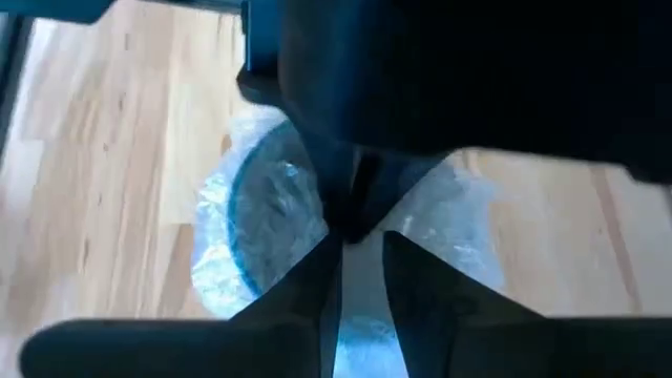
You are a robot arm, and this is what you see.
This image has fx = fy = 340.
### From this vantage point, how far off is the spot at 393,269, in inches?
4 inches

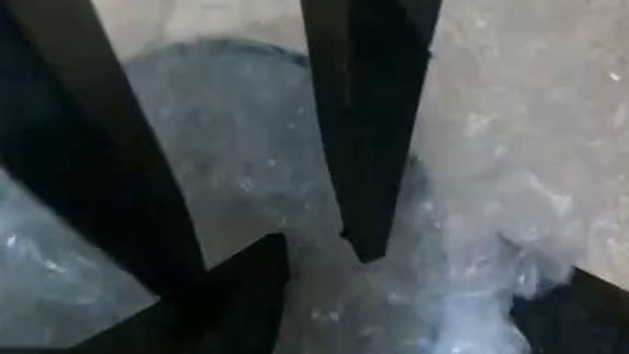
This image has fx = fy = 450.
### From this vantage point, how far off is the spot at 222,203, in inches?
4 inches

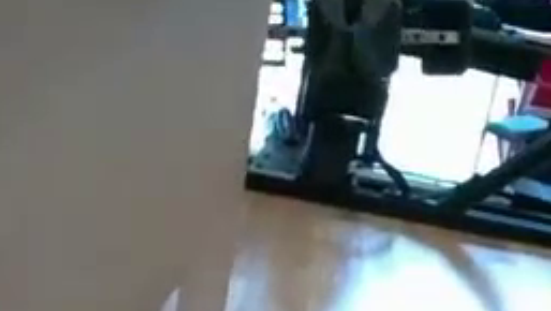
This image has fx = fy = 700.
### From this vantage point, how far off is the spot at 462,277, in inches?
22 inches

